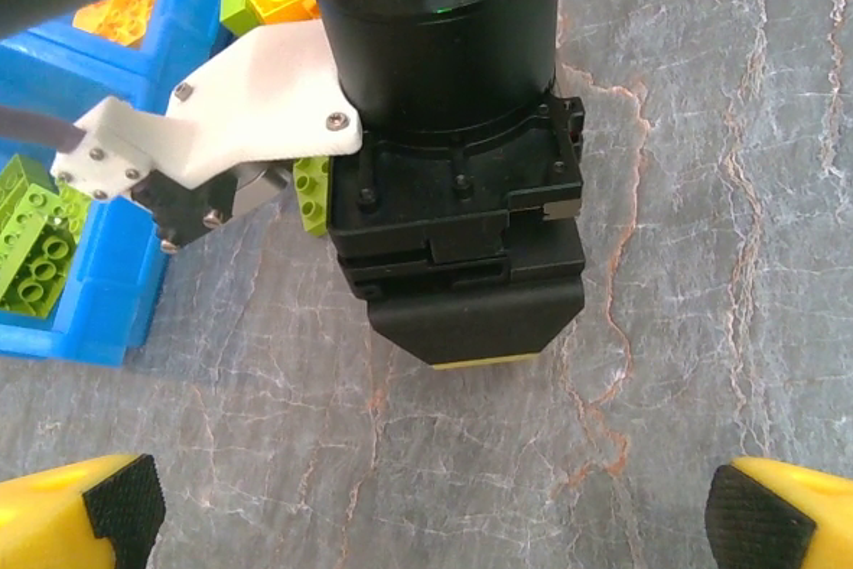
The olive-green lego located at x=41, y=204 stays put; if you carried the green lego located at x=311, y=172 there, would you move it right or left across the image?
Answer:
Left
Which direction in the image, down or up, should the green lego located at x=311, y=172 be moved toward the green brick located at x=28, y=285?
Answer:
Down
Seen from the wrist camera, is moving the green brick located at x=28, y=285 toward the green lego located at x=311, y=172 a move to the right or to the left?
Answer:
Right
